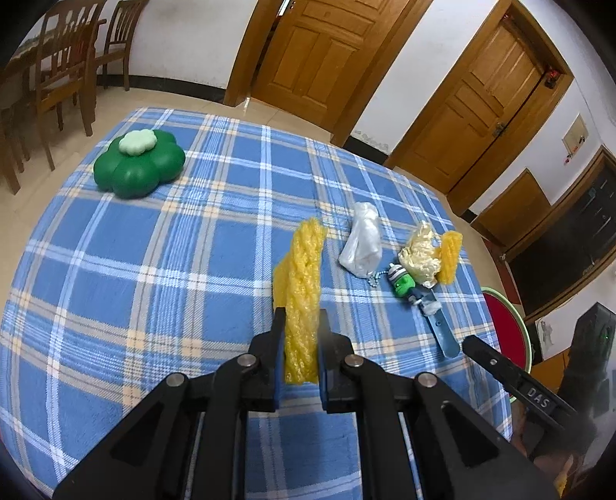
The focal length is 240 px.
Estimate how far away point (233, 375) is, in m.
0.065
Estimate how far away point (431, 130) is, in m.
1.595
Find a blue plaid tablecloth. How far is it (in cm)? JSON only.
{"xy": [173, 269], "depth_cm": 15.1}
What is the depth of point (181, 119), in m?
0.257
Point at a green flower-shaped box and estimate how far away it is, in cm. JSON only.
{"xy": [140, 165], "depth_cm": 15.7}
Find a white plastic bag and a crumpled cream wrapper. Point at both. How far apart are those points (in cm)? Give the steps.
White plastic bag: at (362, 242), depth: about 20.4 cm
Crumpled cream wrapper: at (419, 254), depth: about 21.7 cm
Offset in the image plane: about 6.5 cm
Depth offset = 21.7 - 20.4 = 1.3 cm
Distance = sqrt(offset in the image plane^2 + depth offset^2) = sqrt(6.5^2 + 1.3^2) = 6.6 cm
